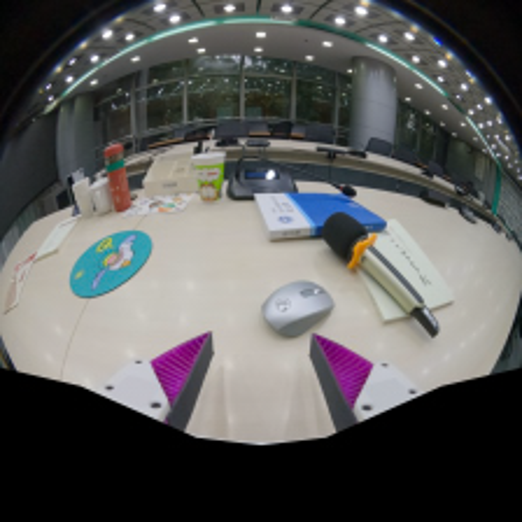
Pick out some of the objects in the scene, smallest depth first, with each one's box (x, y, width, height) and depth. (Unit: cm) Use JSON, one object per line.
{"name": "silver computer mouse", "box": [261, 280, 72, 58], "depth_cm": 23.4}
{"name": "microphone with black foam", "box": [322, 212, 118, 126], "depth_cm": 32.2}
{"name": "round teal mouse pad", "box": [70, 231, 81, 67], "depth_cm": 33.5}
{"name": "white paper notepad", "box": [359, 219, 95, 103], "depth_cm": 39.3}
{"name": "blue and white book", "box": [254, 193, 133, 47], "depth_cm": 43.1}
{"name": "red bottle", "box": [105, 144, 25, 68], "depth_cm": 44.7}
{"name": "green and white carton", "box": [191, 151, 35, 49], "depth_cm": 46.6}
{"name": "black conference phone", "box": [226, 140, 72, 60], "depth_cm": 57.0}
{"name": "beige box", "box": [142, 154, 56, 44], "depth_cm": 60.7}
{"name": "black office chair", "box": [184, 126, 30, 16], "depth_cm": 221.7}
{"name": "black office chair", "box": [270, 121, 21, 19], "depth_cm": 242.3}
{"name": "black office chair", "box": [305, 124, 31, 20], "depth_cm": 262.4}
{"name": "black office chair", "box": [366, 137, 28, 19], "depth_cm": 263.1}
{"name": "black office chair", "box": [392, 144, 27, 21], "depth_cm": 284.6}

